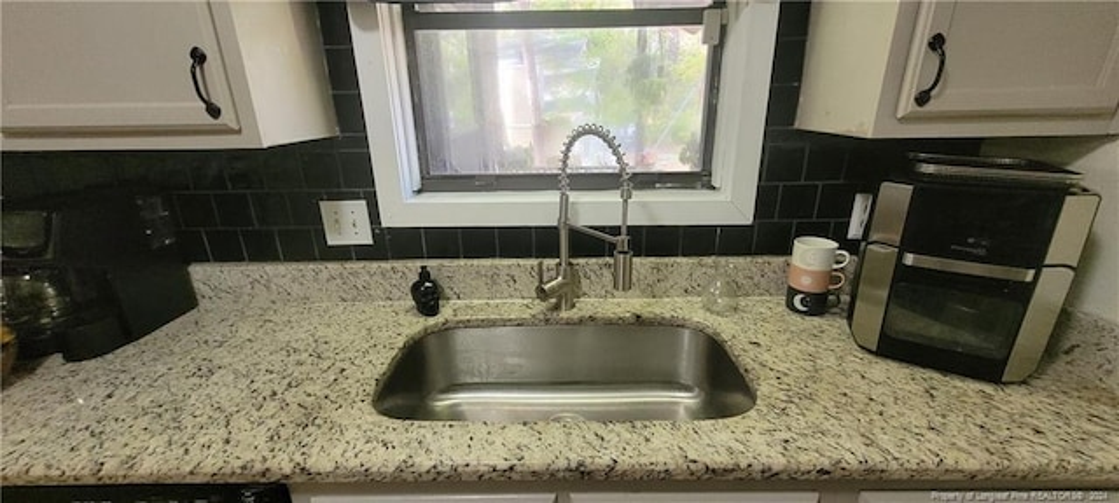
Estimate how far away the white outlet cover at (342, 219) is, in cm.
117.0
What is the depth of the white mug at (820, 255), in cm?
105.3
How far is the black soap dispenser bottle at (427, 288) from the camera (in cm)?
112.7
